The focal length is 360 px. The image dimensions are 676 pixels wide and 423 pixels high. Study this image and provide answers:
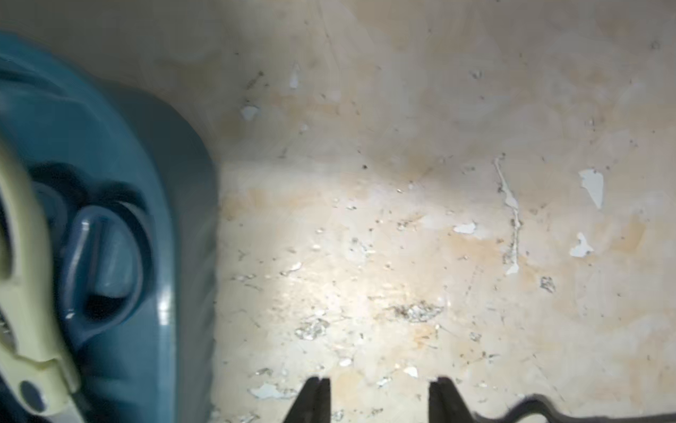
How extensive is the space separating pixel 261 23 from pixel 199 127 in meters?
0.048

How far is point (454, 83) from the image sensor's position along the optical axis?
0.151 meters

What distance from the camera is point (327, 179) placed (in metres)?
0.162

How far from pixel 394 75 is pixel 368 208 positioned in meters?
0.056

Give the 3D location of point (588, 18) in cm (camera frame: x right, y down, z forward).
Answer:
(10.8, -7.8, 14.3)

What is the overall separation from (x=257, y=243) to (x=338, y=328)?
0.181 ft

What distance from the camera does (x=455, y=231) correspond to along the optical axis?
0.166 m

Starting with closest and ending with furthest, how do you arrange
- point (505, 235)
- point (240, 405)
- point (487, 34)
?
point (487, 34) < point (505, 235) < point (240, 405)

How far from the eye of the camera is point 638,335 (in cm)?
17.8

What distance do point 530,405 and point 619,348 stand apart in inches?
2.14

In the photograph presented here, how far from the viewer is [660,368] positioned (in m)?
0.182

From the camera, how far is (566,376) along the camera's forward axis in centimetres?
18.3

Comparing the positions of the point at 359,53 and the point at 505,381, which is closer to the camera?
the point at 359,53

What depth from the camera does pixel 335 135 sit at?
6.19 inches

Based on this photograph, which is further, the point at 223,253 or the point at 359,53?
the point at 223,253

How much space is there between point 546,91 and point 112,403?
244 mm

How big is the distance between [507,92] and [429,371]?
0.132m

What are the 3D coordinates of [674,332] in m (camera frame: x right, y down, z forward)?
(0.177, 0.060, 0.177)

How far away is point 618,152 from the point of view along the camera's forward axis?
6.14 inches

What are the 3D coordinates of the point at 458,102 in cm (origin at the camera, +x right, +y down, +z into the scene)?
(5.4, -4.5, 15.3)

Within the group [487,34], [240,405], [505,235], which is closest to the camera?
[487,34]

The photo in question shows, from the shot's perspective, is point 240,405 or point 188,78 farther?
point 240,405

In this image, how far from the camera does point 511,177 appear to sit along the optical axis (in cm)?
16.0
